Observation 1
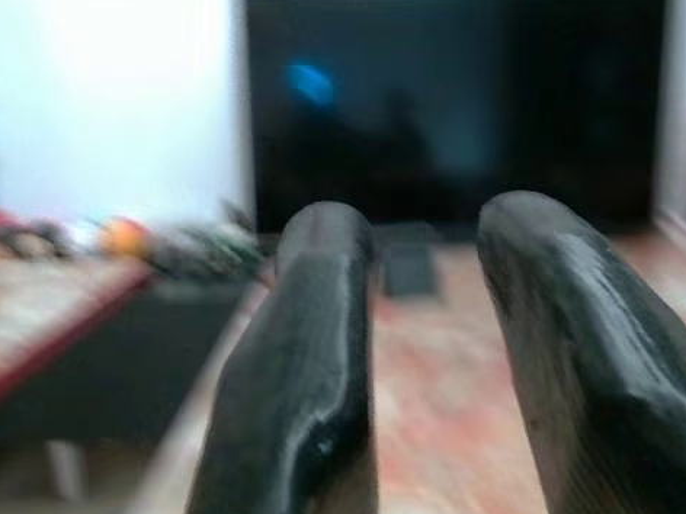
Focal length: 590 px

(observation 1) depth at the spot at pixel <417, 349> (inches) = 22.0
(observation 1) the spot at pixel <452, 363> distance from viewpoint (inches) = 20.4
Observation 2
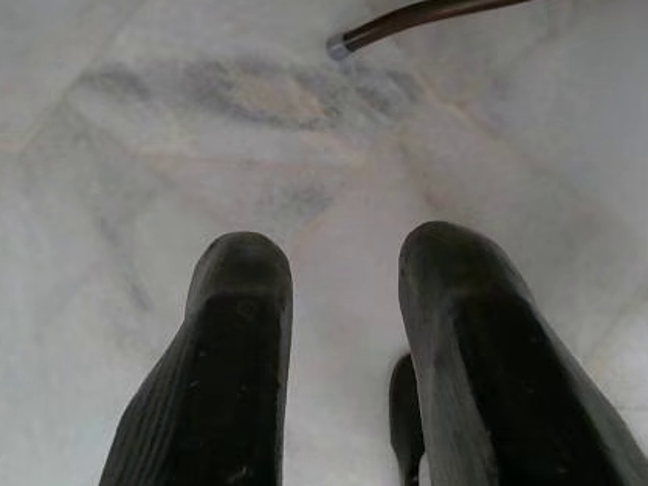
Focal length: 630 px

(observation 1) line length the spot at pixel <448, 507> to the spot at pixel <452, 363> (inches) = 8.2
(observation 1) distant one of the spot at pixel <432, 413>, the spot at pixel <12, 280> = spot at pixel <12, 280>
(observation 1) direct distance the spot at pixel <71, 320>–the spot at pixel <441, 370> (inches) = 17.7
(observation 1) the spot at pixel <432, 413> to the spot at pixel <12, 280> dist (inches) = 28.7
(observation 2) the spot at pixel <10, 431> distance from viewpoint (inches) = 26.2
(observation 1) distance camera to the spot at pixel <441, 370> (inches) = 19.8
